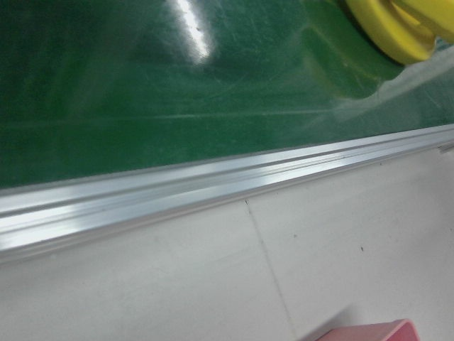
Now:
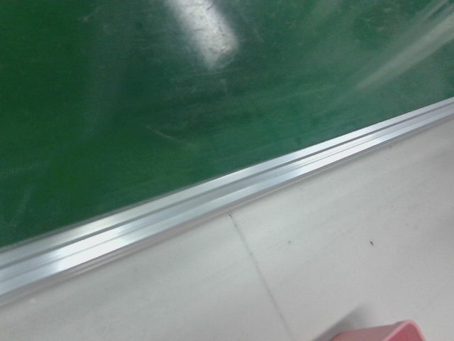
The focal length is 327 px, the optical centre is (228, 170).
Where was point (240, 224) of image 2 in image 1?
[254, 211]
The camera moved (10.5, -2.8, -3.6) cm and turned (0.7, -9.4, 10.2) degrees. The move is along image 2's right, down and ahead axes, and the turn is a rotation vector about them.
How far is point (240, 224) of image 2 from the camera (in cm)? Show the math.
Same point in image 1: (254, 211)
Lens distortion: small
Corrected for the turn = (254, 211) rotated by (-0.7, 9.4, -10.2) degrees = (317, 206)
Parallax in x = 317 - 240 = 77 px
Pixels from centre = 317 - 228 = 89 px
Depth = (focal length * move right - pixels from centre * move ahead) / parallax = (327 * 10.5 - 89 * (-3.6)) / 77 = (3433.5 - (-320.4)) / 77 = 3753.9 / 77 = 48.8 cm
